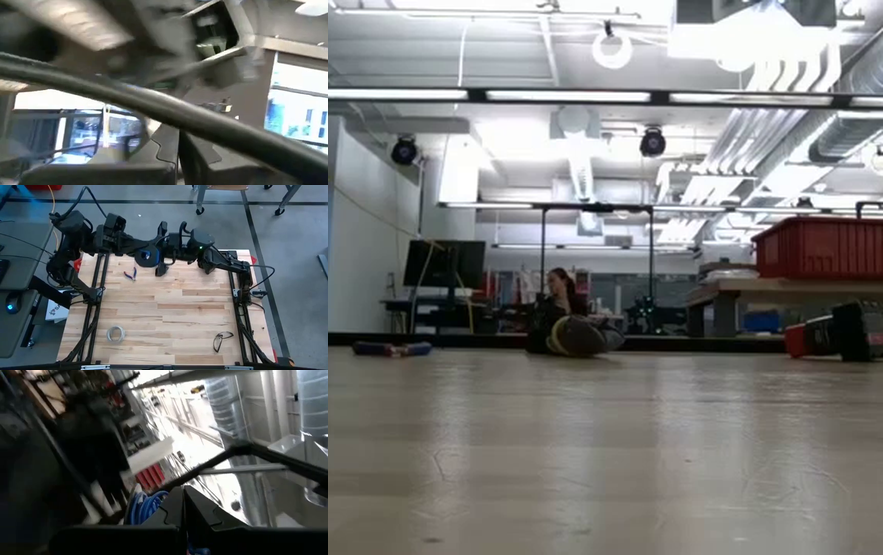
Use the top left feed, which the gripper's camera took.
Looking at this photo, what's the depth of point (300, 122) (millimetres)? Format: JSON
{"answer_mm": 3438}
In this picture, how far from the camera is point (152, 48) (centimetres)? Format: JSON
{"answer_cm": 10.0}
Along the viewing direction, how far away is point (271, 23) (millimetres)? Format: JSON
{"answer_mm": 3119}
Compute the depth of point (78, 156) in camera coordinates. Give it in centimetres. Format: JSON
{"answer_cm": 306.5}
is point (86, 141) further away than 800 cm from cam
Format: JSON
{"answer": false}
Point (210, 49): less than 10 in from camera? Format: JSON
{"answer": true}
